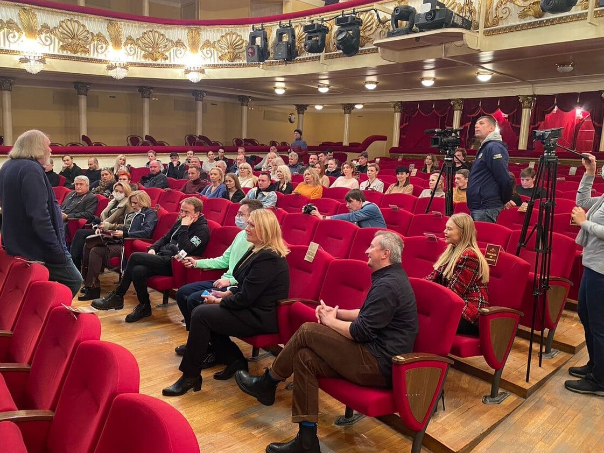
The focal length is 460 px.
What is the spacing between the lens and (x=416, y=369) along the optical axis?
6.11 feet

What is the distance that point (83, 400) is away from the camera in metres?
1.31

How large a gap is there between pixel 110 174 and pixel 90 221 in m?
1.48

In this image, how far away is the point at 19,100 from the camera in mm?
11785

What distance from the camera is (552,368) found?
2.77m

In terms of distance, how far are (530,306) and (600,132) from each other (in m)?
8.14

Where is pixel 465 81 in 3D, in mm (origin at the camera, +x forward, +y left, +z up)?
(9519, -3424, 3029)

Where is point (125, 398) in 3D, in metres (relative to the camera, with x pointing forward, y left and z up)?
(1.06, 0.41, -0.40)

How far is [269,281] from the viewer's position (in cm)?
251

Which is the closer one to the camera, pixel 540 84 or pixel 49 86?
pixel 540 84

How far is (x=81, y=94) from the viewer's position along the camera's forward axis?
11903mm

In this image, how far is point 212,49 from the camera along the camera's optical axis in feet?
34.6

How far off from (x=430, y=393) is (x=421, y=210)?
3076 mm

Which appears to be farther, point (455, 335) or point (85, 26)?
point (85, 26)

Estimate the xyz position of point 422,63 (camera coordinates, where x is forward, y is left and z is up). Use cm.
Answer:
(749, -198, 267)

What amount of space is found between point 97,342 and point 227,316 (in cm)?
117

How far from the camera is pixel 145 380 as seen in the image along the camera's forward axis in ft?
8.54

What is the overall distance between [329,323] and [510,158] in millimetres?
8574

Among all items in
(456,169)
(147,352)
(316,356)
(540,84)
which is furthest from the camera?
(540,84)

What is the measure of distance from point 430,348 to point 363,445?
0.56 metres

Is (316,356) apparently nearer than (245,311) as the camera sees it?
Yes

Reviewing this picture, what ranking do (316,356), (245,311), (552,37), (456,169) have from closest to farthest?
(316,356) < (245,311) < (456,169) < (552,37)

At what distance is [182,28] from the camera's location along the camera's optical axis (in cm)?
1057
